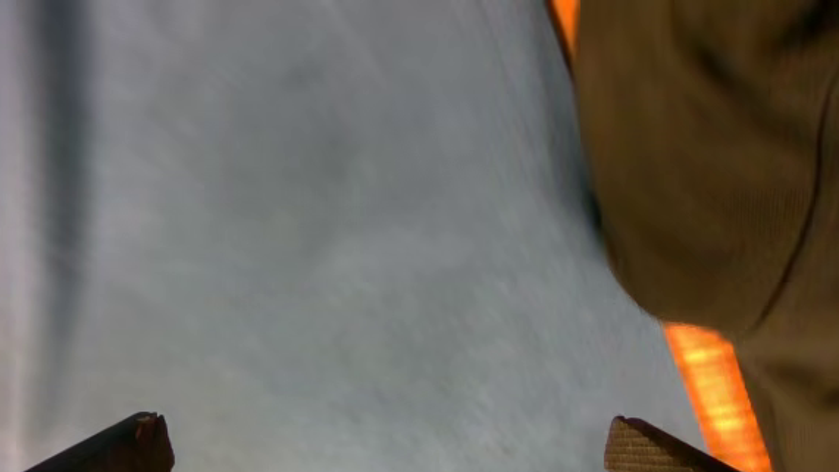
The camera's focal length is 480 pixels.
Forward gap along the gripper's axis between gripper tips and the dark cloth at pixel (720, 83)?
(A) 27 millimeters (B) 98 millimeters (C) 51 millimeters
(C)

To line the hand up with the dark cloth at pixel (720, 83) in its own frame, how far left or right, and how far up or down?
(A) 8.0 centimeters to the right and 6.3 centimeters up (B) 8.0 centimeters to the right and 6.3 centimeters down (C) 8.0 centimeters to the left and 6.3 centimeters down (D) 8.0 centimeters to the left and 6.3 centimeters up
(A)

